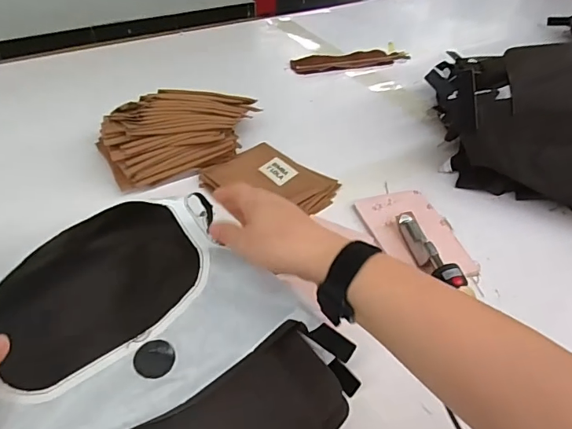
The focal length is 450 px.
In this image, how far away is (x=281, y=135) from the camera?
87.4 cm

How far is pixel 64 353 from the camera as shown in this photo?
0.51 m

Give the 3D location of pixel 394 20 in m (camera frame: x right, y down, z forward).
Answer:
(0.338, -0.602, 1.388)

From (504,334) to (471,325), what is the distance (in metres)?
0.02

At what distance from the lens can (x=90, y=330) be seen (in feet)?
1.71

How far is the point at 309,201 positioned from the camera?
671 mm

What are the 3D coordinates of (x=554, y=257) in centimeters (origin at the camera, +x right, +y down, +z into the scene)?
(39.1, 6.2, 65.1)

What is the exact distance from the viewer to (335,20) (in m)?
1.41

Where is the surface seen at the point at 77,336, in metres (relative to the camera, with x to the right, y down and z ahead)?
(-0.240, 0.141, 0.515)

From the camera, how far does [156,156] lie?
0.69m

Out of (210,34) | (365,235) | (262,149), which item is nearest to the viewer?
(365,235)

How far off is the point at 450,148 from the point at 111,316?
617mm

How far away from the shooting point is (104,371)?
16.46 inches

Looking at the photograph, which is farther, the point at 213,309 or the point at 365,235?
the point at 365,235

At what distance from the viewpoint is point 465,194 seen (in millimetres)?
729

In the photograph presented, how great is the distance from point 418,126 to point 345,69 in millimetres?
303

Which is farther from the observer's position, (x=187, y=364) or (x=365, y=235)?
(x=365, y=235)

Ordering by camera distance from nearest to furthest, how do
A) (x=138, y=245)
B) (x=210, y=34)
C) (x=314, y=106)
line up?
(x=138, y=245) < (x=314, y=106) < (x=210, y=34)

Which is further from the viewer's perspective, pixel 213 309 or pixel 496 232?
pixel 496 232

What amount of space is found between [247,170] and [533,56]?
1.530 feet

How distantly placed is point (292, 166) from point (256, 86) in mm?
352

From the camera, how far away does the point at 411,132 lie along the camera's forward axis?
860 mm

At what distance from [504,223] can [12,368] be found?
672 mm
